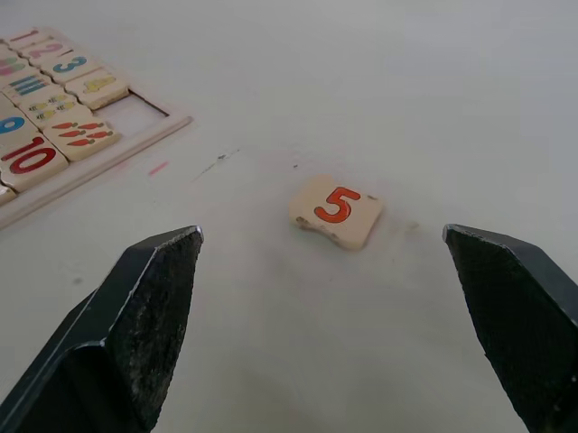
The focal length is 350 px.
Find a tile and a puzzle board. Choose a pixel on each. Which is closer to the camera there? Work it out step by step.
Tile: pixel (331, 209), depth ~ 14.9 cm
Puzzle board: pixel (57, 143), depth ~ 18.2 cm
Comparison: 14.9 < 18.2
Closer: tile
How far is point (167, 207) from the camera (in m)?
0.16
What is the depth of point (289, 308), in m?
0.12
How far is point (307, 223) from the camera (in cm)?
14.6
